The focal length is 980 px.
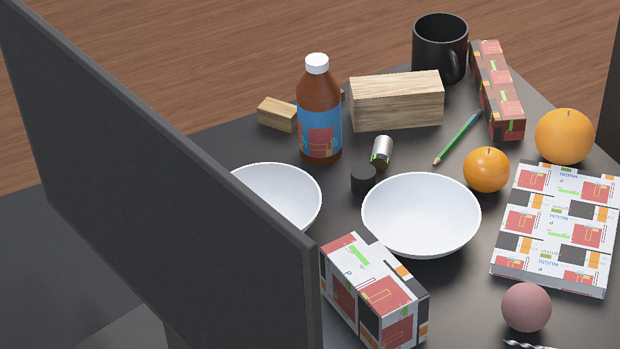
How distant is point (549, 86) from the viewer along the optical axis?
2.802 m

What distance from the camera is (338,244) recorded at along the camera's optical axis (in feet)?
3.702

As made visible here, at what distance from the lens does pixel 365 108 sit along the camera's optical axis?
1.374 meters

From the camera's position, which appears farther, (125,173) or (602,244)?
(602,244)

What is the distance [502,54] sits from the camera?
1.463 meters

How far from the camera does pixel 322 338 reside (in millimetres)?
751

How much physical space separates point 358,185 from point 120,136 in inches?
19.01

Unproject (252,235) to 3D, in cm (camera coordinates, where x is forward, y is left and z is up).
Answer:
(74.3, 4.4, -4.6)

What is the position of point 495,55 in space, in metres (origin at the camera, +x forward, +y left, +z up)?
(1.461, -0.276, 0.177)

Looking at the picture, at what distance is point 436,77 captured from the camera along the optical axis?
1.390m

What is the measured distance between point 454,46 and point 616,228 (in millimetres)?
372

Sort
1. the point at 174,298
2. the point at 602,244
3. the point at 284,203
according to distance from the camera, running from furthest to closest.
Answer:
1. the point at 284,203
2. the point at 602,244
3. the point at 174,298

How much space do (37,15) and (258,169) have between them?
449 mm

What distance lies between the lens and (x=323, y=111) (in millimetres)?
1288

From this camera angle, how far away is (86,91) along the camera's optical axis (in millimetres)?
887

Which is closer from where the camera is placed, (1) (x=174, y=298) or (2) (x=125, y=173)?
(2) (x=125, y=173)

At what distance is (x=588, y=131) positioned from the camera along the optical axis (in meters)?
1.291

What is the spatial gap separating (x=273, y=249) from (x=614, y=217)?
64.8 centimetres

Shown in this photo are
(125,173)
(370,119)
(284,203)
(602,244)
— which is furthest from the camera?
(370,119)

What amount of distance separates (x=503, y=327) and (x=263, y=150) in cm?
43.6

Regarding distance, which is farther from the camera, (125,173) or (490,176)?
(490,176)

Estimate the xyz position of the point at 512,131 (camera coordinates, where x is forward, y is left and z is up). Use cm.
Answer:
(136.2, -28.1, 6.0)

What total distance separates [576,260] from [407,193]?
0.231 m
